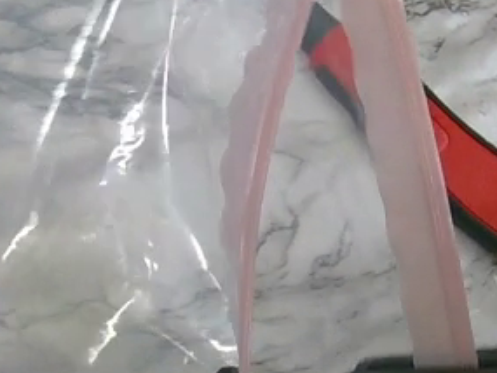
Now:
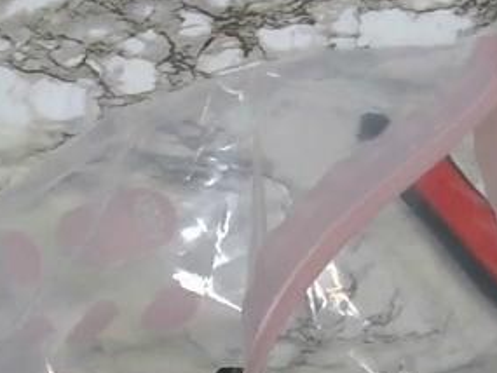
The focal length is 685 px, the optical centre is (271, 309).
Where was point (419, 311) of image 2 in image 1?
[374, 245]
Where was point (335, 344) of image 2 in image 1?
[278, 293]
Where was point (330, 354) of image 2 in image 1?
[273, 305]
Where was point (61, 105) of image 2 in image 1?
out of view
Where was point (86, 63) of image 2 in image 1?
out of view
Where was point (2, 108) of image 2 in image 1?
out of view
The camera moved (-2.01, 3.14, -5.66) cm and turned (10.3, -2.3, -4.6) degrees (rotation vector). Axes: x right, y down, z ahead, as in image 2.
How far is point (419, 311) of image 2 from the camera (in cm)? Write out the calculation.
In image 1: (374, 245)
Lens distortion: small
Without the rotation = (374, 245) rotated by (-10.3, 2.3, 4.6) degrees = (402, 378)
Disparity in y = 378 − 311 = 67 px
Pixels from centre = 378 − 309 = 69 px
Depth = (focal length × move down − pixels from centre × move ahead) ÷ disparity = (685 × 3.14 − 69 × (-5.66)) ÷ 67 = (2150.9 − (-390.54)) ÷ 67 = 2541.44 ÷ 67 = 37.9 cm
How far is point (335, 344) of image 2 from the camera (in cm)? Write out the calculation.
In image 1: (278, 293)
Lens distortion: small
Without the rotation = (278, 293) rotated by (-10.3, 2.3, 4.6) degrees = (302, 419)
Disparity in y = 419 − 344 = 75 px
Pixels from centre = 419 − 309 = 110 px
Depth = (focal length × move down − pixels from centre × move ahead) ÷ disparity = (685 × 3.14 − 110 × (-5.66)) ÷ 75 = (2150.9 − (-622.6)) ÷ 75 = 2773.5 ÷ 75 = 37.0 cm
